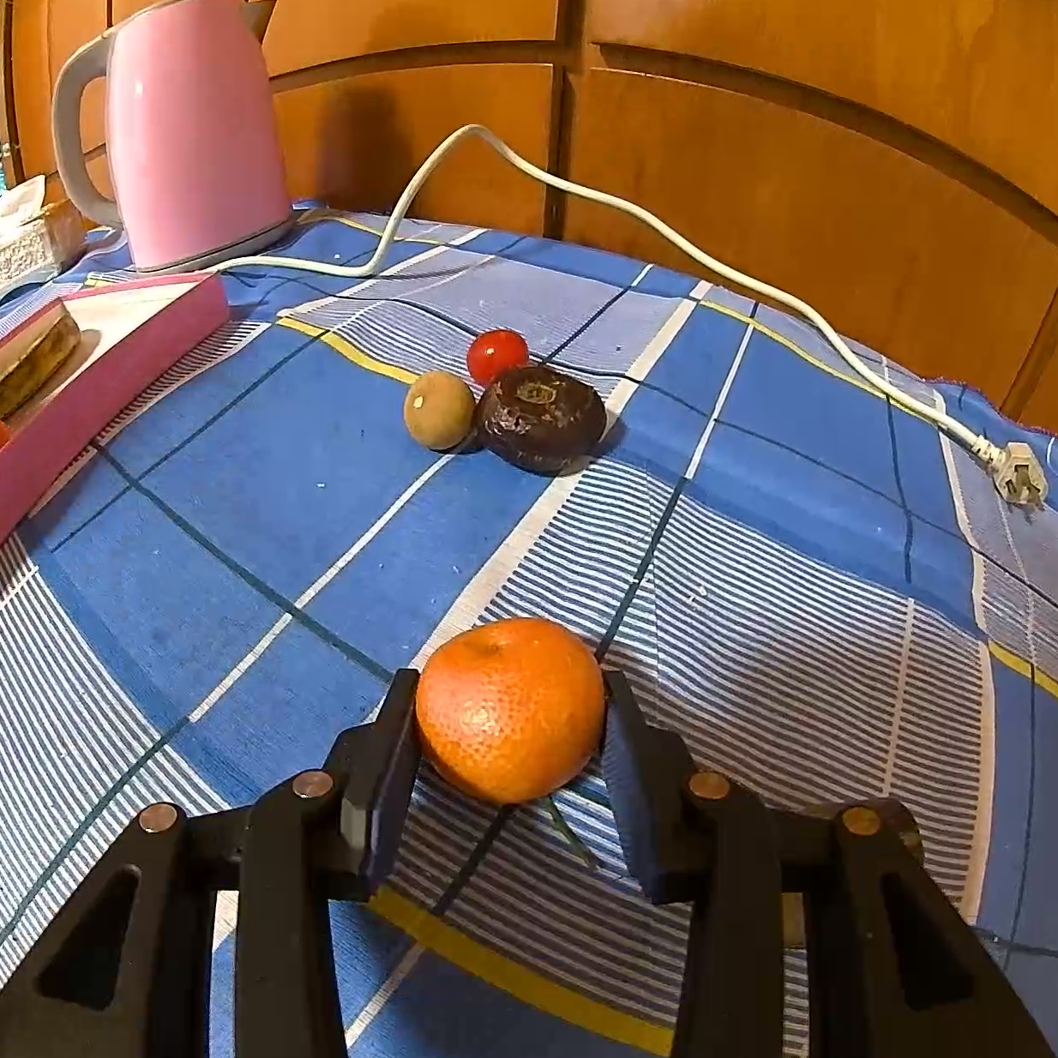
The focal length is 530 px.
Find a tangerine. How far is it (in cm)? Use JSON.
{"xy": [508, 710], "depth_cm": 9.5}
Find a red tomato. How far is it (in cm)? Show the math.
Location: (497, 354)
Endpoints: (467, 368), (523, 338)
Apparent span = √((523 − 467)² + (368 − 338)²) = 64 px
Real span ≈ 2.5 cm
Depth = focal length × real span / apparent span = 530 × 2.5 / 64 = 20.7 cm
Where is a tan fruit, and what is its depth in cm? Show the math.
Location: (440, 408)
Endpoints: (432, 450), (445, 371)
Apparent span = √((445 − 432)² + (450 − 371)²) = 80 px
Real span ≈ 2.8 cm
Depth = focal length × real span / apparent span = 530 × 2.8 / 80 = 18.6 cm
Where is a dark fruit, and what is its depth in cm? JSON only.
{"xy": [543, 416], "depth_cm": 16.9}
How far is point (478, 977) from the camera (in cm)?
8.1
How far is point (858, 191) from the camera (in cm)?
22.7
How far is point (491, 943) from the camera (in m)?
0.086
